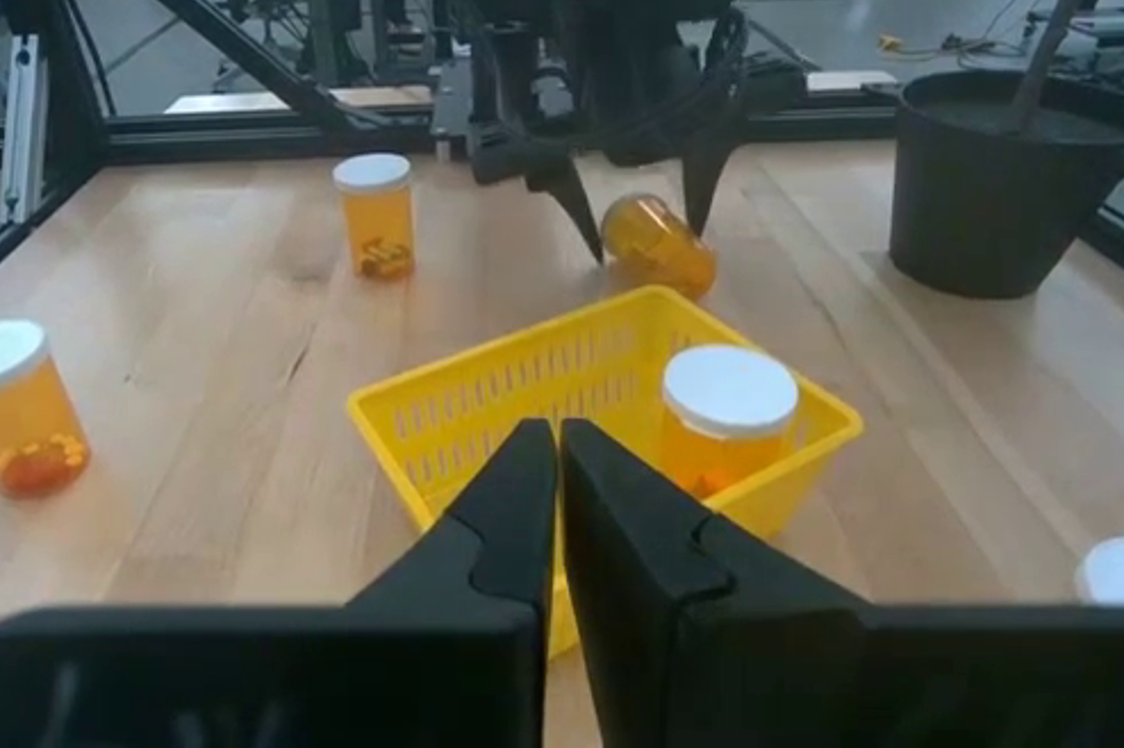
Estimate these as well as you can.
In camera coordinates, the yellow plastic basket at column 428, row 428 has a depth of 30 cm.
